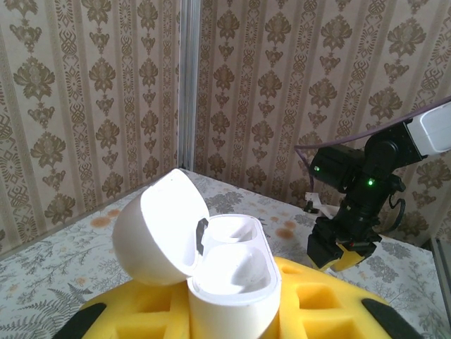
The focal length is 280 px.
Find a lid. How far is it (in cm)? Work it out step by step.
Location: (160, 227)
Edges: (136, 197), (193, 272)
Size in pixels = sqrt((193 - 136)^2 + (272 - 197)^2) = 94 px
Physical size ≈ 2.3 cm
Distance from the camera = focal length * physical size / size in pixels = 280 * 2.3 / 94 = 6.9 cm
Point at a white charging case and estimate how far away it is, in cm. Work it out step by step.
Location: (168, 241)
Edges: (140, 195), (270, 322)
Size in pixels = sqrt((270 - 140)^2 + (322 - 195)^2) = 182 px
Physical size ≈ 4.2 cm
Distance from the camera = focal length * physical size / size in pixels = 280 * 4.2 / 182 = 6.5 cm
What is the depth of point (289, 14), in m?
0.65
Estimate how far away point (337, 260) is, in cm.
46.0
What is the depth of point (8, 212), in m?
0.50
